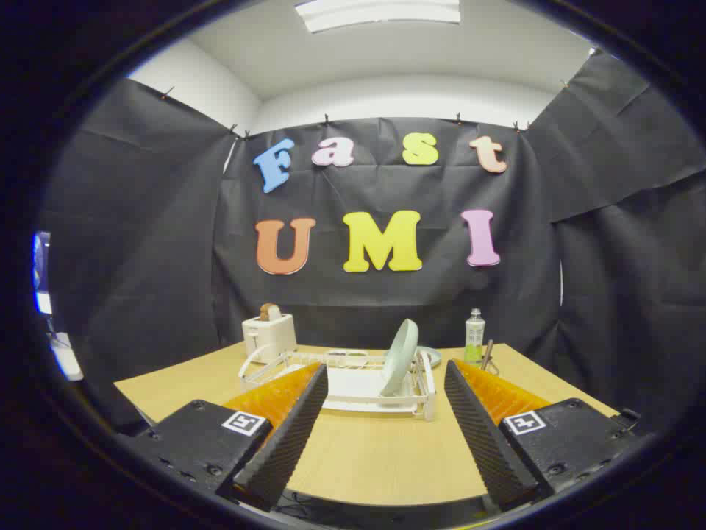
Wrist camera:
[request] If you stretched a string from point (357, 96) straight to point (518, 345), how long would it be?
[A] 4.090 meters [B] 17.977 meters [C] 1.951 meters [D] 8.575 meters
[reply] [C] 1.951 meters
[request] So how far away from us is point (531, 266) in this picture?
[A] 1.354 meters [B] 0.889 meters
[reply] [B] 0.889 meters
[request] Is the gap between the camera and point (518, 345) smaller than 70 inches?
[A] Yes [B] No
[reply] [A] Yes
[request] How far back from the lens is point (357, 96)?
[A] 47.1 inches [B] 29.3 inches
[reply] [A] 47.1 inches
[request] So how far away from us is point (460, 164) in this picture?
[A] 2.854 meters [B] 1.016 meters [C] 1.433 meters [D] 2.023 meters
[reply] [B] 1.016 meters
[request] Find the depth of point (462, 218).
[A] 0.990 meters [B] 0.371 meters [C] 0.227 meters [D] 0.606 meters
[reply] [A] 0.990 meters
